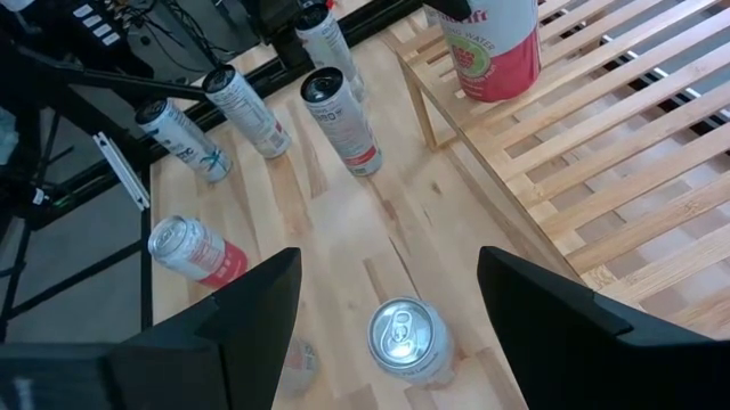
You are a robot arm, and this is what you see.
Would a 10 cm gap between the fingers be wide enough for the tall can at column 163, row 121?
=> yes
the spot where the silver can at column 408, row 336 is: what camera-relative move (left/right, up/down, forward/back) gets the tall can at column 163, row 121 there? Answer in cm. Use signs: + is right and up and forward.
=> 31.7, -22.0, -23.1
